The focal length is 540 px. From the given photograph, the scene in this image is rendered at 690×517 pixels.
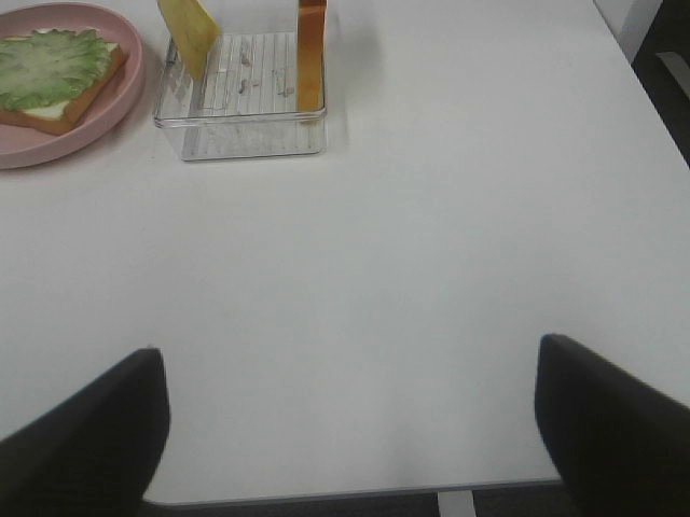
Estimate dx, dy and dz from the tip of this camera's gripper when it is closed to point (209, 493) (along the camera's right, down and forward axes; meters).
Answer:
(-0.075, 0.109, 0.179)

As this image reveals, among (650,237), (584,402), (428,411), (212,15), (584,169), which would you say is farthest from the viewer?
(212,15)

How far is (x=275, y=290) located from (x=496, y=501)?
185 mm

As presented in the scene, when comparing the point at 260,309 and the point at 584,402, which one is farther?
the point at 260,309

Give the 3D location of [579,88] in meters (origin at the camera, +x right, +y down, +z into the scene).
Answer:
(0.206, -0.133, 0.480)

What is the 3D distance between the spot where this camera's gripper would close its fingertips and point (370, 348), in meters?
0.228

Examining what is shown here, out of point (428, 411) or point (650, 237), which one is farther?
point (650, 237)

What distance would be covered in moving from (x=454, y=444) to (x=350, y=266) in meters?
0.134

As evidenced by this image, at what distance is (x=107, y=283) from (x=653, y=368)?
1.181ft

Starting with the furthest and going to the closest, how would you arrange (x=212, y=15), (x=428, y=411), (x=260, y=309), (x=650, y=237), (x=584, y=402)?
(x=212, y=15) > (x=650, y=237) > (x=260, y=309) > (x=428, y=411) > (x=584, y=402)

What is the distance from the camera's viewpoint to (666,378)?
0.328 m

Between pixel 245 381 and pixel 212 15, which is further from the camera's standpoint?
pixel 212 15

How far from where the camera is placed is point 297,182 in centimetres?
42.8

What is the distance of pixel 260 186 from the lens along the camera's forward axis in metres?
0.426

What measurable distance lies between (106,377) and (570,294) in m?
0.327

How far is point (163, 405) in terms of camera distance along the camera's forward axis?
0.384ft

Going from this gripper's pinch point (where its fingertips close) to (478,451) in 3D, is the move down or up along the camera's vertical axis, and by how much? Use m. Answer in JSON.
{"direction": "down", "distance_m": 0.089}

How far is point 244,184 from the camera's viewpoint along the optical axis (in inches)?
16.86

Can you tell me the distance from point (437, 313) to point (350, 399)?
0.080 m

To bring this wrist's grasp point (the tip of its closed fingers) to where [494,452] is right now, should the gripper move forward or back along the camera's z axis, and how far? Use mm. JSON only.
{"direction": "forward", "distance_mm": 187}

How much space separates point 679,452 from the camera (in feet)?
0.243

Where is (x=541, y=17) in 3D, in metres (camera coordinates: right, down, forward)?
(0.195, -0.220, 0.539)

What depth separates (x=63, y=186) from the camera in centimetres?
43.2

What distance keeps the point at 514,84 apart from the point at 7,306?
0.439 meters

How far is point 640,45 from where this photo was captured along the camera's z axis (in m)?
0.521

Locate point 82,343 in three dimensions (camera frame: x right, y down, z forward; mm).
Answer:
(-170, 67, 353)

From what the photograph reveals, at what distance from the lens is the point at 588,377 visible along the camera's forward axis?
0.322 ft
